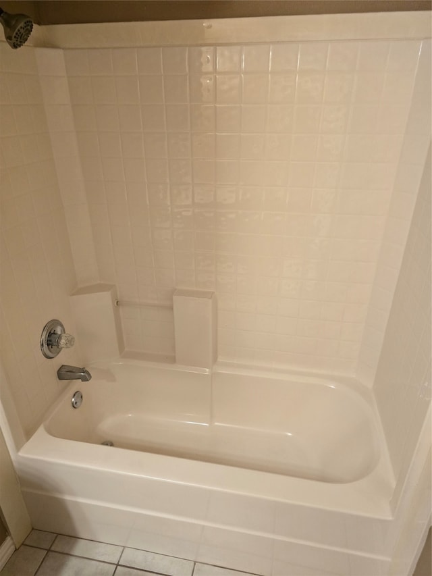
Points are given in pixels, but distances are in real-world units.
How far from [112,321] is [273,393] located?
830 mm

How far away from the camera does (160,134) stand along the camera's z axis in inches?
57.1

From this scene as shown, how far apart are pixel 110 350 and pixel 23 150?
95 cm

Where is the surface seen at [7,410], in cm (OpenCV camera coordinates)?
(-70, 41, 128)

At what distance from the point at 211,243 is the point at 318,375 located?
0.78 metres

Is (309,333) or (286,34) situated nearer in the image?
(286,34)

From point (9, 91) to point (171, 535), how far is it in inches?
64.9

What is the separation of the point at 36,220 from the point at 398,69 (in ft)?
4.47

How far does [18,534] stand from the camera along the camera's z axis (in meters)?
1.46

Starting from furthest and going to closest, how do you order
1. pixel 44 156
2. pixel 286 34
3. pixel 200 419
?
1. pixel 200 419
2. pixel 44 156
3. pixel 286 34

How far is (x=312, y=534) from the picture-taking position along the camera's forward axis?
1.24 meters

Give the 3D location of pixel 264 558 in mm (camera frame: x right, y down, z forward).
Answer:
(173, 960, 1341)

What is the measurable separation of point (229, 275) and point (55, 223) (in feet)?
2.49

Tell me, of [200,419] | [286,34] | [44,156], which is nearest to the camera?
[286,34]

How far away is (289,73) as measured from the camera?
1.29 m

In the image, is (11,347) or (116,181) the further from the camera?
(116,181)

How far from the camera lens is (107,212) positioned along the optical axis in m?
1.64

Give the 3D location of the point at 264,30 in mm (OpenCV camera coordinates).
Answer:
(161, -848, 1244)

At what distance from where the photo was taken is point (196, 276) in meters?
1.70

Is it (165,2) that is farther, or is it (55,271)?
(55,271)

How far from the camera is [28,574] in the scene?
4.56ft

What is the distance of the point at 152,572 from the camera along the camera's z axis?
1393 millimetres

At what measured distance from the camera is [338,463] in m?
1.56
